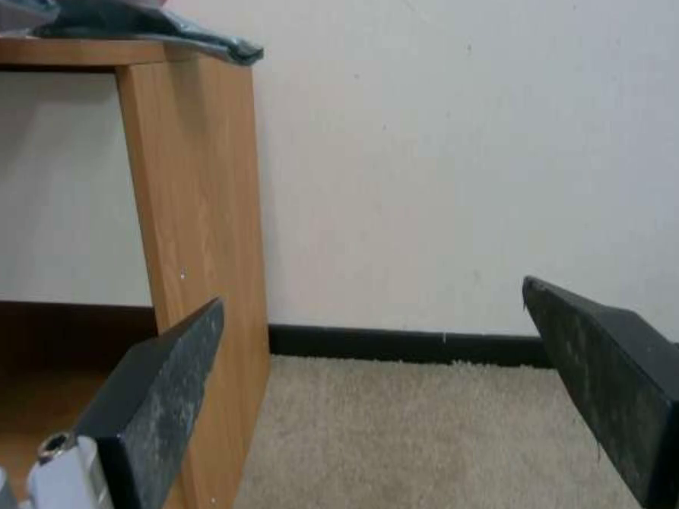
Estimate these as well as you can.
<question>The spot at (390, 279) or the spot at (180, 444), farther from camera?</question>
<answer>The spot at (390, 279).</answer>
<question>Which object has the greater depth, the spot at (636, 338) or the spot at (464, 106)?</question>
<answer>The spot at (464, 106).</answer>
<question>Estimate the camera's range to the spot at (650, 97).</question>
<answer>60.6 cm.</answer>
<question>Find the depth of the spot at (347, 422).</question>
<answer>66.4 cm.</answer>
